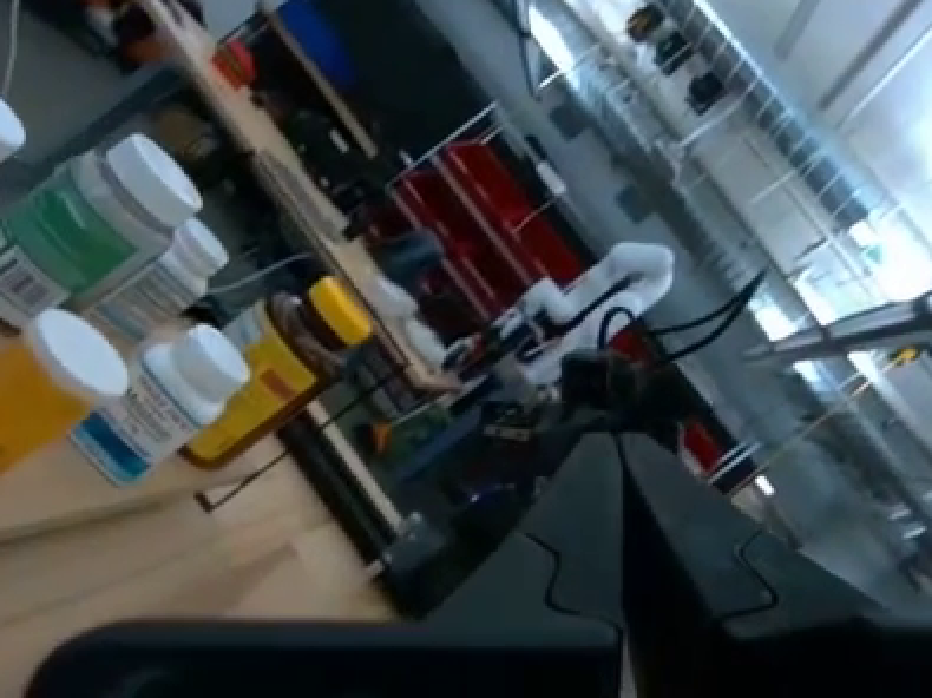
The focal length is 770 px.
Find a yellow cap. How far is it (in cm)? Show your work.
Location: (336, 303)
Opposite edges: (316, 283), (366, 339)
Size in the image = √((366 − 316)² + (339 − 283)²) = 75 px
True size ≈ 4.7 cm
Depth = focal length × true size / size in the image = 770 × 4.7 / 75 = 48.3 cm
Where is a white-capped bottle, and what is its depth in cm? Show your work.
Location: (142, 427)
Opposite edges: (97, 467), (225, 339)
Size in the image = √((225 − 97)² + (467 − 339)²) = 181 px
True size ≈ 9.0 cm
Depth = focal length × true size / size in the image = 770 × 9.0 / 181 = 38.3 cm
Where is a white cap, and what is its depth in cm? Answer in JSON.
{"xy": [156, 182], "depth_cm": 39.2}
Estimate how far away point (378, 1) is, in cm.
477.4
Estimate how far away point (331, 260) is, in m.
2.163
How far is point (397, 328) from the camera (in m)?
2.395
